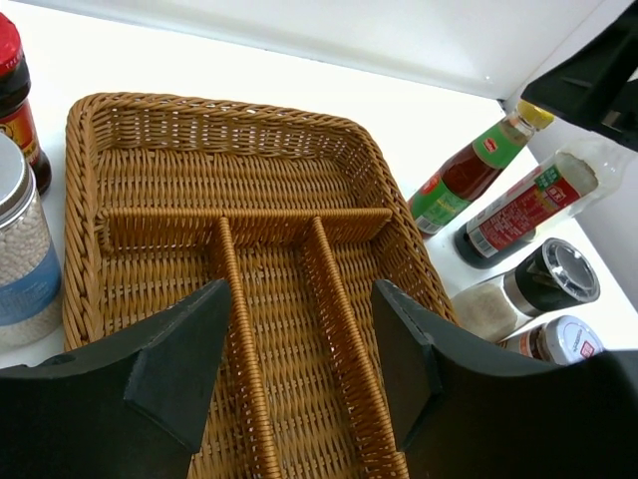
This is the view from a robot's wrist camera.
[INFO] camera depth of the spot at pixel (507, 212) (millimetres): 420
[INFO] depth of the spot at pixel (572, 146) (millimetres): 371
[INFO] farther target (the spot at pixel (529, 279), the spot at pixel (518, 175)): spot at pixel (518, 175)
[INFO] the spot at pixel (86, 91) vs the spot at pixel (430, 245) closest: spot at pixel (86, 91)
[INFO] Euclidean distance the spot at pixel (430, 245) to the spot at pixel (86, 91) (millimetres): 412
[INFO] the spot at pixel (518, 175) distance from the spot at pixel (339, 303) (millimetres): 500
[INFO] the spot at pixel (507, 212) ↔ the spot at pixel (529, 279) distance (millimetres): 106
